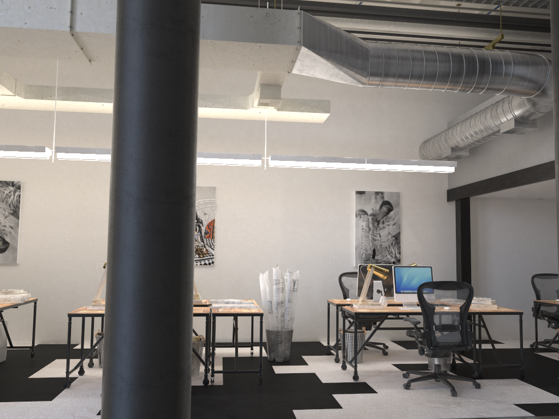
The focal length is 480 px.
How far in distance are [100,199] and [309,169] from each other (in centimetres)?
318

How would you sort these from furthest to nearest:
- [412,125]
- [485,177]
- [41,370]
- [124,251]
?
[412,125], [485,177], [41,370], [124,251]

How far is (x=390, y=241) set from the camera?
24.9 feet

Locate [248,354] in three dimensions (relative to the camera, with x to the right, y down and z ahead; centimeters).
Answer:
(-41, 181, 638)

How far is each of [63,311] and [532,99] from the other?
6502mm

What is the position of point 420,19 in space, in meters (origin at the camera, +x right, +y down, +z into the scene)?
(1.88, -2.63, 6.47)

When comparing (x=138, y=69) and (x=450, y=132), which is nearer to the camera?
(x=138, y=69)

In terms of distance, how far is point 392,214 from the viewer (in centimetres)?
763

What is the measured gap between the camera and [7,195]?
695 centimetres

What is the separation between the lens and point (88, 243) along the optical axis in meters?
7.08

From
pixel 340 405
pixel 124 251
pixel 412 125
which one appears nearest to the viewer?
pixel 124 251

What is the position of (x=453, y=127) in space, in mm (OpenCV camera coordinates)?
(2410, -1231, 6688)

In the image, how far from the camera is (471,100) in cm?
799

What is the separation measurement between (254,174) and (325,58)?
3.61 meters

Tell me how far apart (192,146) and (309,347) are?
460 centimetres

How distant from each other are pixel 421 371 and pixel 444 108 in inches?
180

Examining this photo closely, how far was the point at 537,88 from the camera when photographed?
4379 mm

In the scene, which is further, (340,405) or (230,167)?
(230,167)

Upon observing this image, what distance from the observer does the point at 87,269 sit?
7.06m

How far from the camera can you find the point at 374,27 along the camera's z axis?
666cm

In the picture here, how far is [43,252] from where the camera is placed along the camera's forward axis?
23.0ft

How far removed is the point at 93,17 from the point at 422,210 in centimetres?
567

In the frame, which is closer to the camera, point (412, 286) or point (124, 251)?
point (124, 251)
